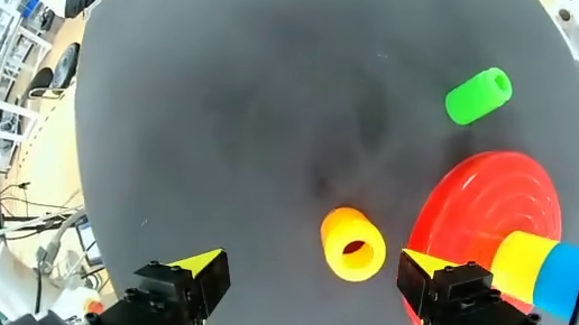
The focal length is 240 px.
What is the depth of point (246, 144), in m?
0.156
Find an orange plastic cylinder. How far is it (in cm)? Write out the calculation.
Pixel: (354, 245)
Endpoints: (329, 266), (371, 224)
Size in pixels = √((371 - 329)² + (266 - 224)²) = 59 px
Real size ≈ 2.6 cm
Distance from the camera = focal length · real size / size in pixels = 240 · 2.6 / 59 = 10.6 cm
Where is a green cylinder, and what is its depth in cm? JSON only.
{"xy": [486, 91], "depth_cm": 11.2}
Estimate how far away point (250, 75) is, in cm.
15.9
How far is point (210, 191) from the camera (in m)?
0.153
